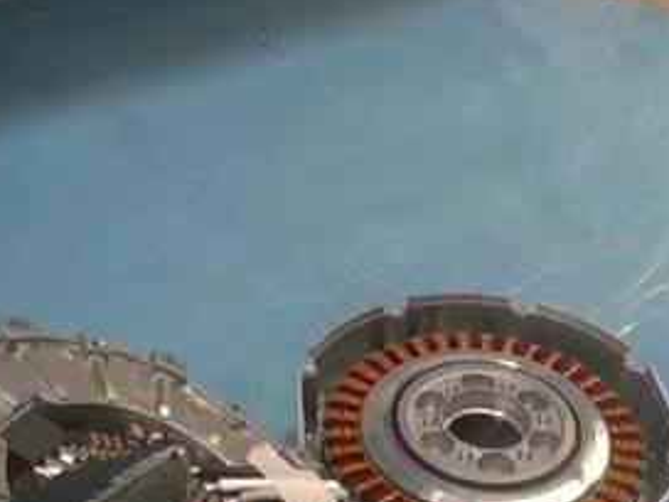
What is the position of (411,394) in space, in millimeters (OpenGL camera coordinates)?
(19, -35, -234)

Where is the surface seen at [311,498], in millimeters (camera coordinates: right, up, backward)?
(-4, -48, -185)

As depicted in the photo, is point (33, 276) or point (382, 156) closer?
point (33, 276)

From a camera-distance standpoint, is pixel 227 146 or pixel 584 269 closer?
pixel 584 269

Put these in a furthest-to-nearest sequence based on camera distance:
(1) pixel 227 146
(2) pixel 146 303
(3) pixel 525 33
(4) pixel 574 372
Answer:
(3) pixel 525 33, (1) pixel 227 146, (2) pixel 146 303, (4) pixel 574 372

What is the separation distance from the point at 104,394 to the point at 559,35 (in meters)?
0.466

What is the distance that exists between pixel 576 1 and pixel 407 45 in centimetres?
14.7

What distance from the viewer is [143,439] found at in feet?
0.588

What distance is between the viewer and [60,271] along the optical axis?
1.125 ft

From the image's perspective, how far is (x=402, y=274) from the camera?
0.355 m

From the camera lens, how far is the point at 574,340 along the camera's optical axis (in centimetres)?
25.8

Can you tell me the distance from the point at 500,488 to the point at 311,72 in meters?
0.338

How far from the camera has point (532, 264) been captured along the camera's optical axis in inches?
14.45

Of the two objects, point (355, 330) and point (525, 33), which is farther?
point (525, 33)

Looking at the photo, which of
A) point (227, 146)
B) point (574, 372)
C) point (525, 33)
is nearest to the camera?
point (574, 372)

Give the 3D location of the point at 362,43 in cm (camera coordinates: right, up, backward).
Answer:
(1.7, 11.2, -55.4)

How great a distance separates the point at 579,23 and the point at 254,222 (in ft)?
1.018

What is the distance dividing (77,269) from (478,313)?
0.495 feet

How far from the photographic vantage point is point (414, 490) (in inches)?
8.27

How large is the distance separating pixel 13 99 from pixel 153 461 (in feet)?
1.301

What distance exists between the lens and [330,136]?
451mm

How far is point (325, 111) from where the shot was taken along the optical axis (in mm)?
473

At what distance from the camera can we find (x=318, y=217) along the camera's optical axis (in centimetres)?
38.6
